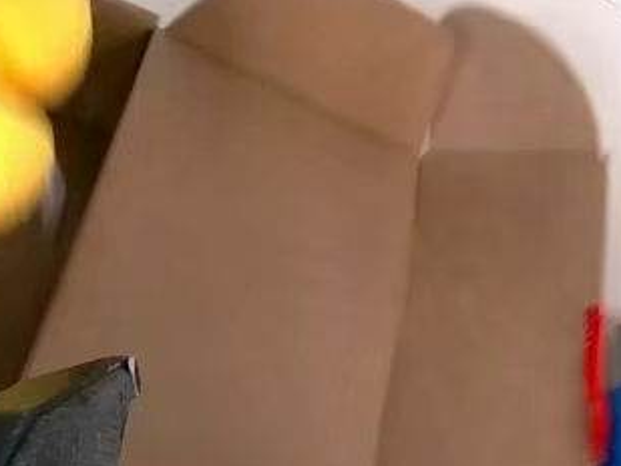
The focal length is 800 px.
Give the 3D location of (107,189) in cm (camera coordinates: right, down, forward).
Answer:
(-4.9, -1.0, 20.0)

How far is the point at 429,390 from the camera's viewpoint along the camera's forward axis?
0.234 m

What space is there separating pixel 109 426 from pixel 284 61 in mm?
174

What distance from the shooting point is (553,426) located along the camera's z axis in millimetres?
226

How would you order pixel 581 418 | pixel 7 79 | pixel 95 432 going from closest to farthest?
pixel 95 432
pixel 7 79
pixel 581 418

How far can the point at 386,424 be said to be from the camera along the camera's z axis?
227mm

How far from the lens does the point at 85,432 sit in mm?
86

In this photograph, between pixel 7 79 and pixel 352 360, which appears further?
pixel 352 360

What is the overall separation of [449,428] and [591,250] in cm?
8.0

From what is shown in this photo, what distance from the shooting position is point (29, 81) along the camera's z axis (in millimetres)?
167

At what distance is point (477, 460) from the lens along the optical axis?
0.221 metres

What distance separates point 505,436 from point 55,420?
17.2cm

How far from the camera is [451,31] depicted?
282 mm

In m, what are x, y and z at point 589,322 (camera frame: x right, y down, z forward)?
(0.088, 0.028, 0.243)

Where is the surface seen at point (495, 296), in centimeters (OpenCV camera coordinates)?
(6.0, 2.0, 25.1)

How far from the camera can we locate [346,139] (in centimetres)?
26.3

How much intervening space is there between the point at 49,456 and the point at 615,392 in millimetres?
198

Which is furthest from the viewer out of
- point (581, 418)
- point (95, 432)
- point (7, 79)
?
point (581, 418)

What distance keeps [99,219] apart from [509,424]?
12.8 centimetres

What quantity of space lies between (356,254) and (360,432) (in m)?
0.057

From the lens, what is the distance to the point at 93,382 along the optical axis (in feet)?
0.300

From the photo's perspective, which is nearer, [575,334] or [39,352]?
[39,352]
